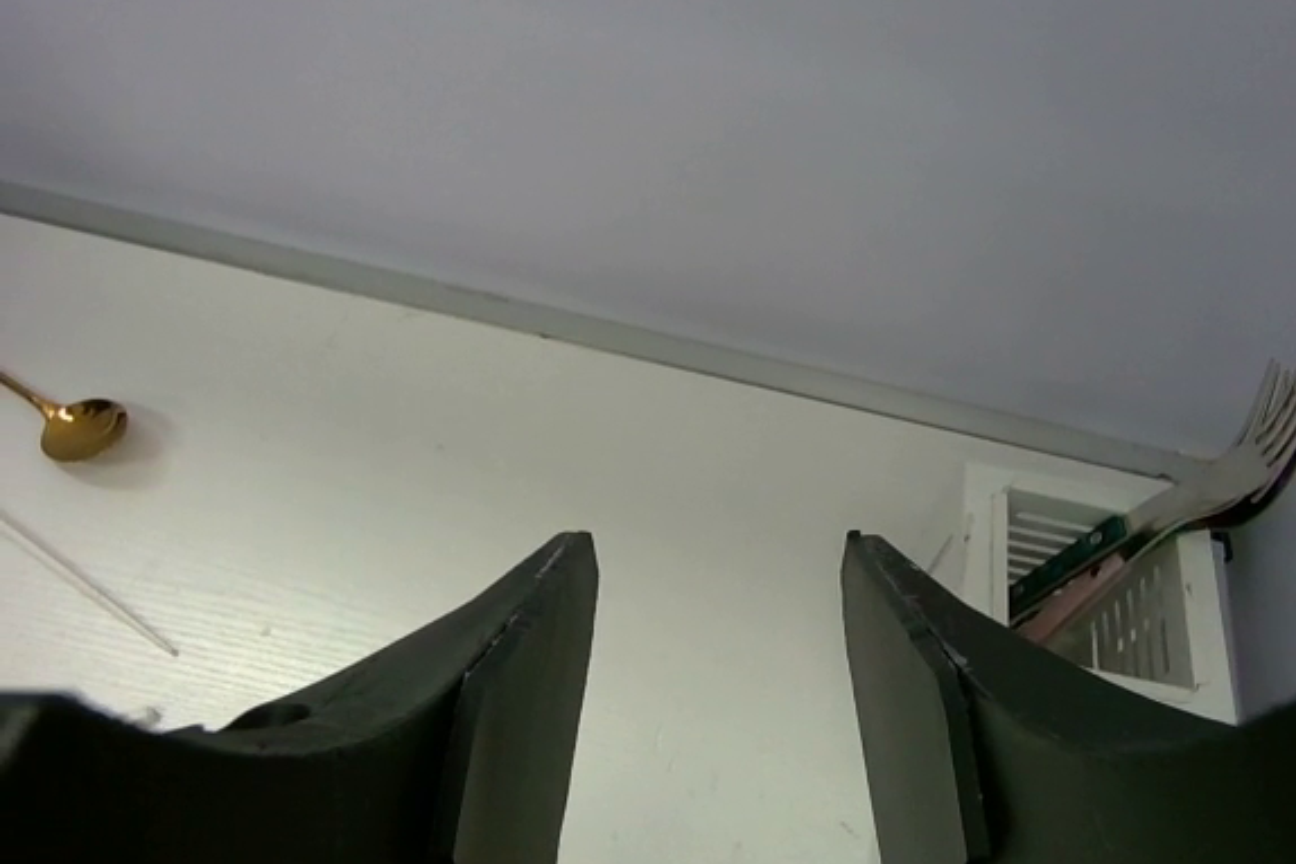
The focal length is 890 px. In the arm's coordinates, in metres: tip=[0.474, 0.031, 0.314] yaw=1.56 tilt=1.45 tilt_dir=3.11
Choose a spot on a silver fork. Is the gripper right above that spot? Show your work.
Silver fork: at (1251, 454)
Spot straight below the gripper: (645, 854)
Offset right in the image ~ 0.226 m
Offset up in the image ~ 0.119 m
Image right, in the arm's axes = (cos(yaw), sin(yaw)) = (cos(1.56), sin(1.56)) = (0.011, 1.000)
Image up, in the arm's axes = (-sin(yaw), cos(yaw)) = (-1.000, 0.011)
Move = offset right * image right + offset up * image up = 0.226 * (0.011, 1.000) + 0.119 * (-1.000, 0.011) = (-0.117, 0.227) m
New position = tip + move = (0.474, 0.031) + (-0.117, 0.227) = (0.357, 0.258) m
Distance to move = sqrt((-0.117)**2 + 0.227**2) = 0.255 m
Lined up (within 0.02 m)? 0.255 >= 0.02, so no
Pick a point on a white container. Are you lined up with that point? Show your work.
White container: at (1114, 598)
Spot straight below the gripper: (645, 854)
Offset right in the image ~ 0.210 m
Offset up in the image ~ 0.099 m
Image right, in the arm's axes = (cos(yaw), sin(yaw)) = (cos(1.56), sin(1.56)) = (0.011, 1.000)
Image up, in the arm's axes = (-sin(yaw), cos(yaw)) = (-1.000, 0.011)
Move = offset right * image right + offset up * image up = 0.210 * (0.011, 1.000) + 0.099 * (-1.000, 0.011) = (-0.097, 0.211) m
New position = tip + move = (0.474, 0.031) + (-0.097, 0.211) = (0.377, 0.242) m
Distance to move = sqrt((-0.097)**2 + 0.211**2) = 0.232 m
Lined up (within 0.02 m)? 0.232 >= 0.02, so no
